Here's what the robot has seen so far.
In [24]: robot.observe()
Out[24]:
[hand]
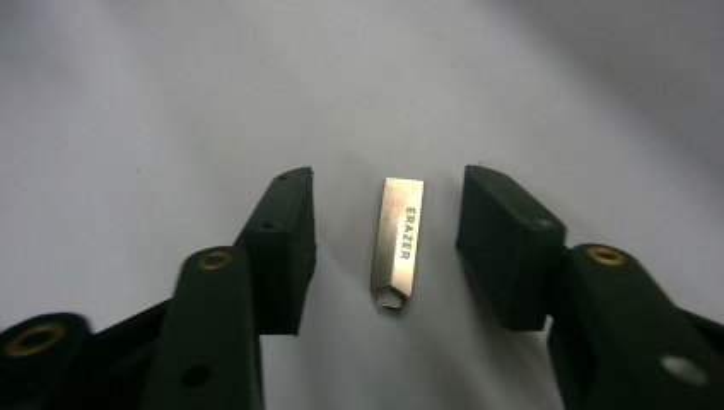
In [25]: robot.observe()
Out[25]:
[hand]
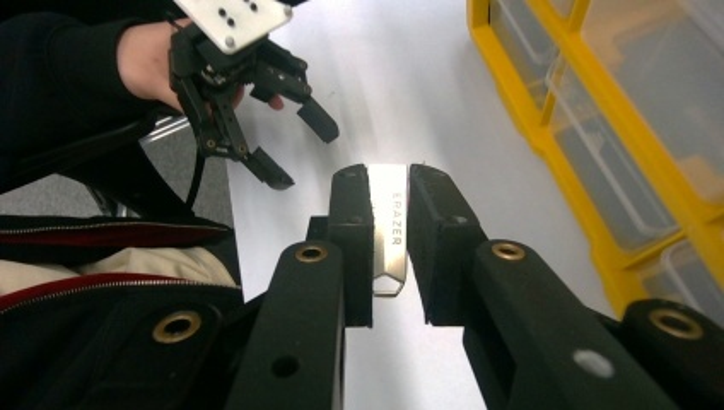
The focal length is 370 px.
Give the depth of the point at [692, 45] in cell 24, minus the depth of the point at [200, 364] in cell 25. 5.6 centimetres.
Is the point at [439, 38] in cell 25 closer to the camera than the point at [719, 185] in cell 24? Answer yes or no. No.
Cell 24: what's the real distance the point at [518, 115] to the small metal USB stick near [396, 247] About 5.5 centimetres.
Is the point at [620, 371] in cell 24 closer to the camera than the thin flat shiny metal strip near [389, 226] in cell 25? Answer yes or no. Yes.
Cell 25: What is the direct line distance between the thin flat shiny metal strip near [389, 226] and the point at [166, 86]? About 27.0 centimetres.
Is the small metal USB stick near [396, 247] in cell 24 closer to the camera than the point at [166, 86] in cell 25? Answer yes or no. Yes.
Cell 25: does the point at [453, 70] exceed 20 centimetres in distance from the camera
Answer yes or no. Yes.
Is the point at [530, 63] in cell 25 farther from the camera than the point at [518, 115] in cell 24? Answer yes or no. Yes.
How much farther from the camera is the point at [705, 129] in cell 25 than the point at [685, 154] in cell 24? 4.8 centimetres.
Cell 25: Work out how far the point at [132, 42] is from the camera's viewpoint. About 29.0 centimetres.
